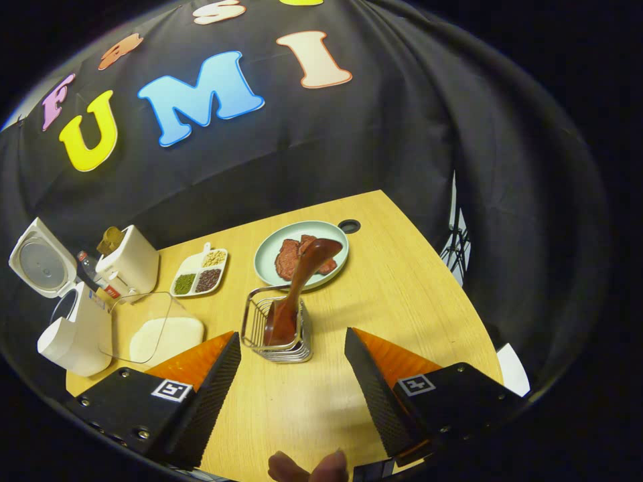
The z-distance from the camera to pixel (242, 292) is 40.8cm.
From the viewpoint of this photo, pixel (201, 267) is 47.6cm away.
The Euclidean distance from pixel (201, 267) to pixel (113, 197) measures 50.5cm.
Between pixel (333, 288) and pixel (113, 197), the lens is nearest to pixel (333, 288).
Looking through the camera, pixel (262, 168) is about 61.5cm away.
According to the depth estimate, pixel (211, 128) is 50.4cm from the camera.
